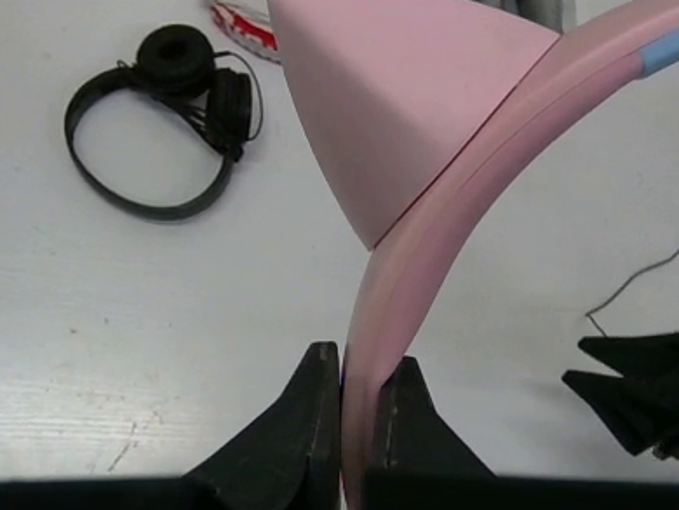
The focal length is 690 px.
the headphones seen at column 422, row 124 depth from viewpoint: 11.2 centimetres.
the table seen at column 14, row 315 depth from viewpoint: 56.2 centimetres.
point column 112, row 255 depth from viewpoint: 59.8 centimetres.
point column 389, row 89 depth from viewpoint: 11.4 centimetres.
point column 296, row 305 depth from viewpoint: 62.7 centimetres.
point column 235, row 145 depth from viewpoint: 62.3 centimetres.
